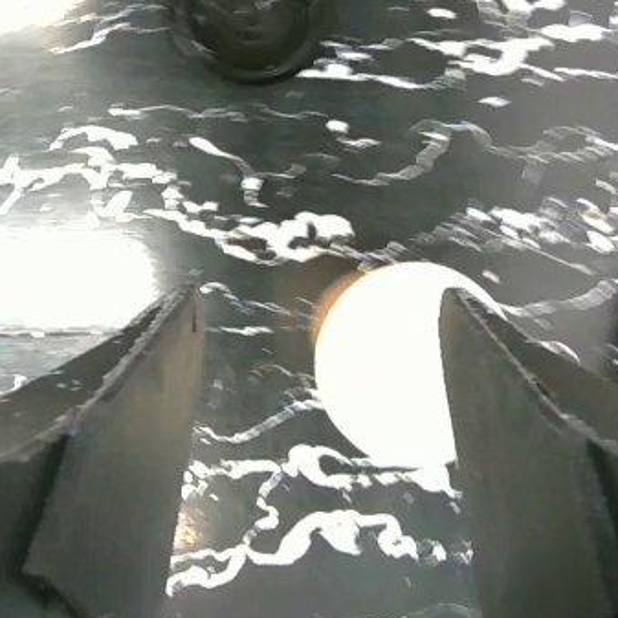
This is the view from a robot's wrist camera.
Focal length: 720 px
Operator: Do you know how far the fingertips are from the black lid near 250,2? Use centimeters.
Robot: About 28.0 cm.
